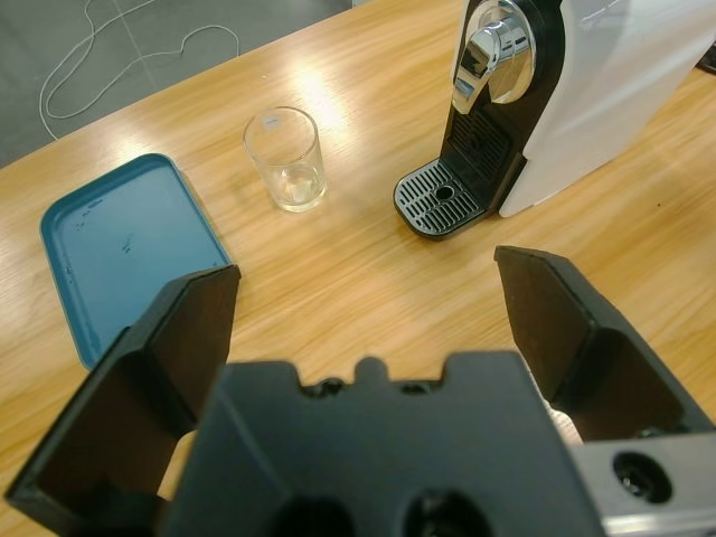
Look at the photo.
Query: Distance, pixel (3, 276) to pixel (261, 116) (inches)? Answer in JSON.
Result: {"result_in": 13.9}
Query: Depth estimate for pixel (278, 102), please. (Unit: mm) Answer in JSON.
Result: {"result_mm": 443}
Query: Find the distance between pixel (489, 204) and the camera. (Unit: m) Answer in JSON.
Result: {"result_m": 0.336}
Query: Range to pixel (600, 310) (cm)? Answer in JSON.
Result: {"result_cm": 7.4}
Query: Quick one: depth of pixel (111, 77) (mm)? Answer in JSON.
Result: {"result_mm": 1552}
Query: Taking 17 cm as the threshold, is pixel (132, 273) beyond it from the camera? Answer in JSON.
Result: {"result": true}
